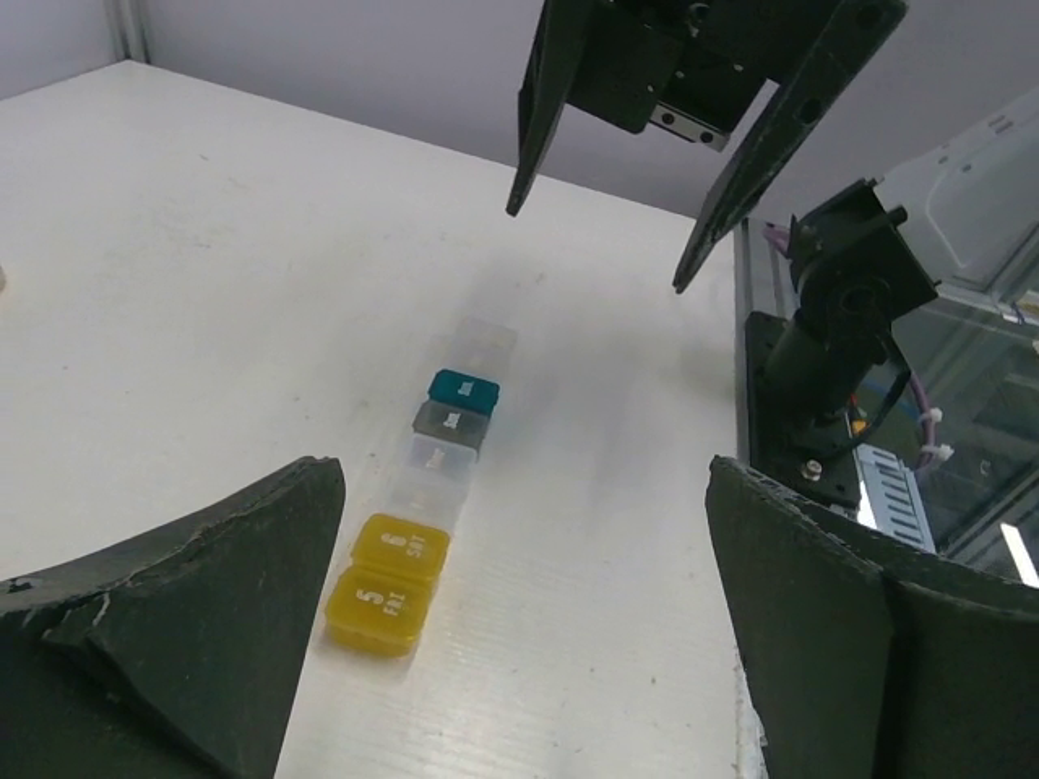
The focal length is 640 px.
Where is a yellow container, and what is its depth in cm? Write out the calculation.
Position in the image: (377, 609)
Opposite edges: (330, 599), (422, 625)
Size in the image = sqrt((422 - 330)^2 + (625 - 599)^2) = 96 px
Physical size ≈ 4.1 cm
Distance from the camera = focal length * physical size / size in the image = 640 * 4.1 / 96 = 27.3 cm
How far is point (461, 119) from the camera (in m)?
0.71
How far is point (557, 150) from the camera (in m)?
0.71
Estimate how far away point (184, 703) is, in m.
0.08
